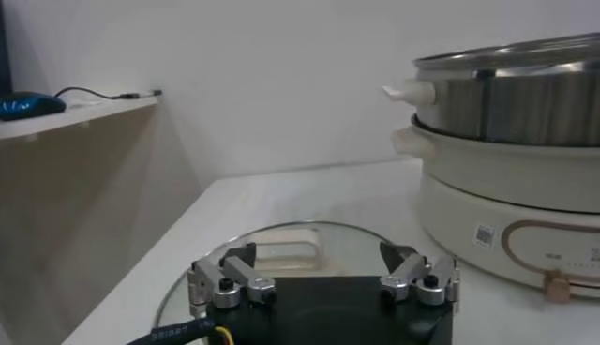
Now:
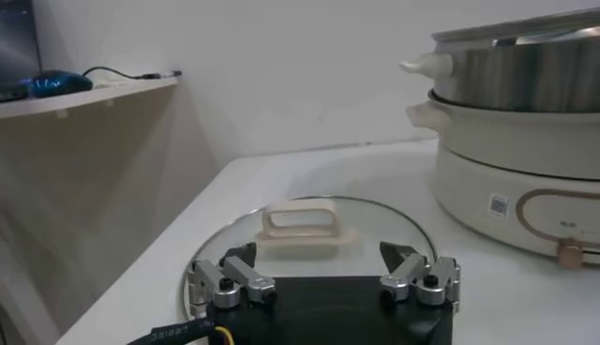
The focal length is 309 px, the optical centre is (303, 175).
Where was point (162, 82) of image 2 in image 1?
[141, 103]
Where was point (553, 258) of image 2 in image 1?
[541, 289]
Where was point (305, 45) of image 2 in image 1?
[288, 66]
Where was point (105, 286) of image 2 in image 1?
[79, 314]
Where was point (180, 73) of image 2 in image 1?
[160, 92]
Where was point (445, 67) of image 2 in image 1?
[427, 95]
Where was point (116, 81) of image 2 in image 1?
[92, 100]
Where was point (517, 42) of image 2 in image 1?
[497, 74]
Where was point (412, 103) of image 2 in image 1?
[396, 127]
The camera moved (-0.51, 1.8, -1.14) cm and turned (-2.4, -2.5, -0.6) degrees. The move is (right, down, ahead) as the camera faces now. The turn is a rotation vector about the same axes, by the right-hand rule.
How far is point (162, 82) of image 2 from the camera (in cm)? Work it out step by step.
Same point in image 1: (141, 103)
Lens distortion: small
With the camera's turn undone = (141, 103) rotated by (2.4, 2.5, 0.6) degrees = (157, 89)
Parallax in y = 89 - 82 = 7 px, too small to triangulate
Depth ≈ 64.6 cm
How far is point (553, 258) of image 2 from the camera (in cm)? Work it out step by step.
Same point in image 1: (541, 289)
Lens distortion: small
With the camera's turn undone = (541, 289) rotated by (2.4, 2.5, 0.6) degrees = (558, 281)
Parallax in y = 281 - 258 = 23 px
Pixels from centre = 281 - 175 = 106 px
Depth = (focal length × move down - pixels from centre × move ahead) / parallax = (309 × 1.8 - 106 × (-1.14)) / 23 = (556.2 - (-120.84)) / 23 = 677.04 / 23 = 29.4 cm
